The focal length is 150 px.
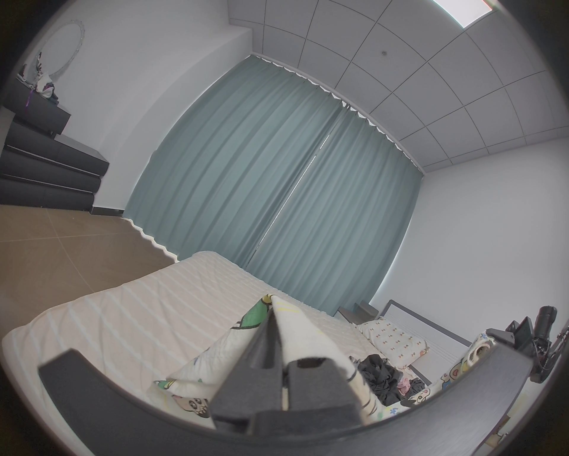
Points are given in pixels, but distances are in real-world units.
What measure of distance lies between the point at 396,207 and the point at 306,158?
1414mm

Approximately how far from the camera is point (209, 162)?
1501 mm

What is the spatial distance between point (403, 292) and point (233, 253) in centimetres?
197.4

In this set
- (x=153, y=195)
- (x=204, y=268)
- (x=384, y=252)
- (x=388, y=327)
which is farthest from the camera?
(x=384, y=252)

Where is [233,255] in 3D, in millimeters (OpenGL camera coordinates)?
(-521, -291, -1539)

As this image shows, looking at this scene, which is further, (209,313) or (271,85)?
(271,85)

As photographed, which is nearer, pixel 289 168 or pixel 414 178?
pixel 289 168

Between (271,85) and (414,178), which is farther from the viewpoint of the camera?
(414,178)

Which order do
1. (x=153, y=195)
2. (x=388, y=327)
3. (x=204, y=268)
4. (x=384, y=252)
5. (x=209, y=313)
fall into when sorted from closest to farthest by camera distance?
(x=209, y=313) → (x=204, y=268) → (x=388, y=327) → (x=153, y=195) → (x=384, y=252)

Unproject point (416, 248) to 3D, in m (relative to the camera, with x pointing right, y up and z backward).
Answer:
(1.684, -0.260, -1.552)

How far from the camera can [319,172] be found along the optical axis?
1653mm

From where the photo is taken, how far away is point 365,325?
4.191 feet

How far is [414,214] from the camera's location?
1.834 m

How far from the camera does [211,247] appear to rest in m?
1.513

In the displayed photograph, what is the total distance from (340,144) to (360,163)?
0.344 metres

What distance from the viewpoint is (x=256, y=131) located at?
5.111 feet

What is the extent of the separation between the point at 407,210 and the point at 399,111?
4.475 ft

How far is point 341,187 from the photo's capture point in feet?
5.550

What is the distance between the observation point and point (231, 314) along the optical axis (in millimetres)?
633

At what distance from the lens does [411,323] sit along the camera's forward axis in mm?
1078

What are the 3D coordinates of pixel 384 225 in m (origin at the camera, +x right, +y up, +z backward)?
(1.327, 0.033, -1.790)

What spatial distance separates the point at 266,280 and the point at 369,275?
1291 millimetres

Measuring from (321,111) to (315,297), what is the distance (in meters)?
2.309
